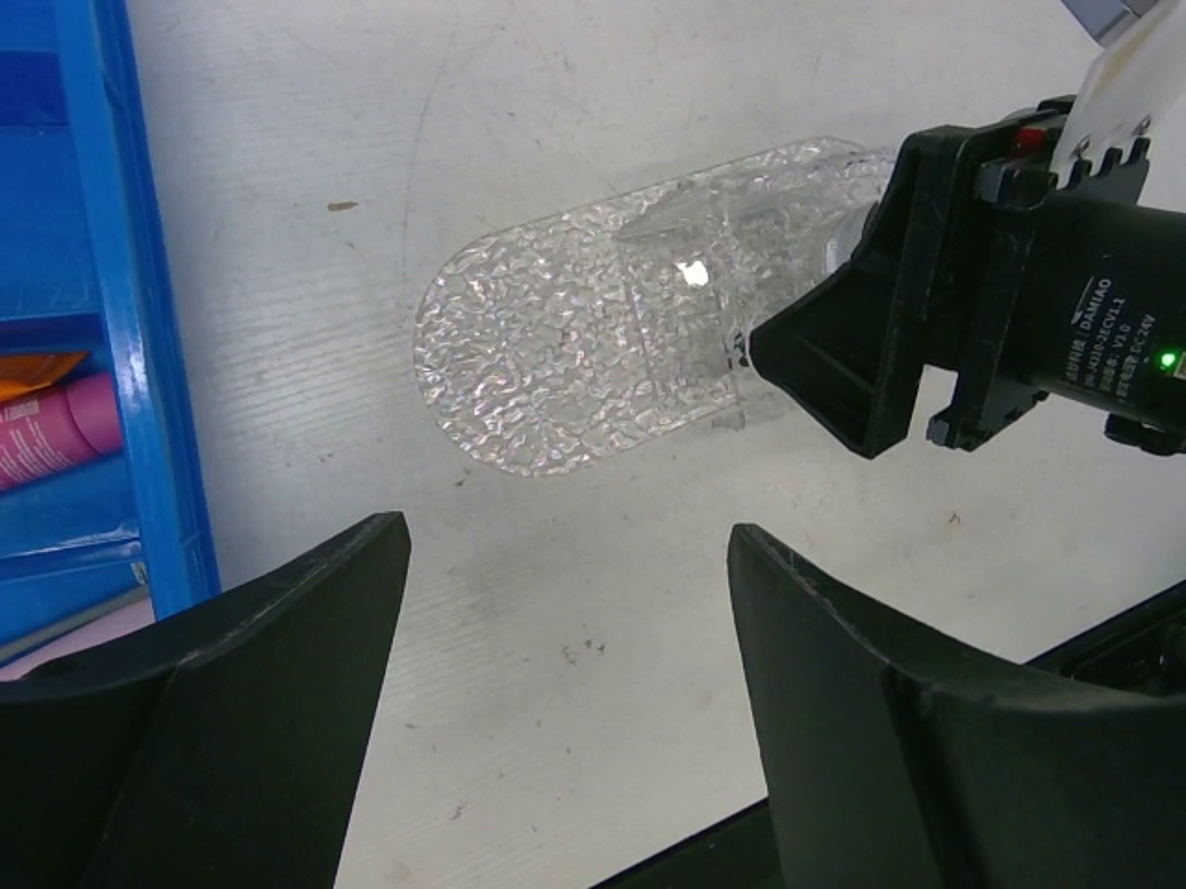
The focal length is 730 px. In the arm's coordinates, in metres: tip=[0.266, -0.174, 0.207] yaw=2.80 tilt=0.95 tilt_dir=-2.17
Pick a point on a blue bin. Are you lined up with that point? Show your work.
Blue bin: at (76, 93)
Going straight down, the gripper lands at: (435, 497)
Offset right in the image ≈ -0.118 m
Offset up in the image ≈ 0.123 m
Image right, in the arm's axes = (cos(yaw), sin(yaw)) = (cos(2.80), sin(2.80)) = (-0.942, 0.335)
Image up, in the arm's axes = (-sin(yaw), cos(yaw)) = (-0.335, -0.942)
Move = offset right × image right + offset up × image up = -0.118 × (-0.942, 0.335) + 0.123 × (-0.335, -0.942) = (0.070, -0.155) m
Goal = tip + move = (0.266, -0.174) + (0.070, -0.155) = (0.336, -0.329) m
Distance to move = √(0.070² + (-0.155)²) = 0.170 m
Lined up (within 0.02 m)? 0.170 ≥ 0.02, so no
